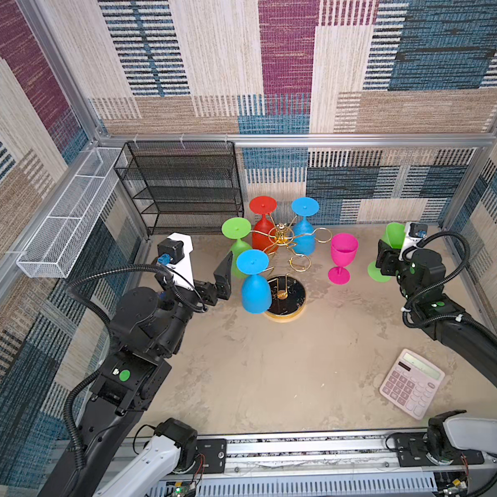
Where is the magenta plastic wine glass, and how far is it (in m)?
(343, 247), 0.956 m
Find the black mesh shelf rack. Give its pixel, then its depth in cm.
(161, 179), 109.0 cm
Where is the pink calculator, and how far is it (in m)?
(411, 374), 0.845 m
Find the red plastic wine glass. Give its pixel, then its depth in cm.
(263, 236), 79.7 cm
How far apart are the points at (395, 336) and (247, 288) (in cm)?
48.0
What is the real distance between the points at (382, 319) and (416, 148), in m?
0.562
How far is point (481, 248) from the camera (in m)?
1.058
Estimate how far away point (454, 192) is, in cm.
115.3
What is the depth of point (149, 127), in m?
0.937
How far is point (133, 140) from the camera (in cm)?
92.7
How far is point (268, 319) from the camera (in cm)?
97.9
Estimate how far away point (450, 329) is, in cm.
57.5
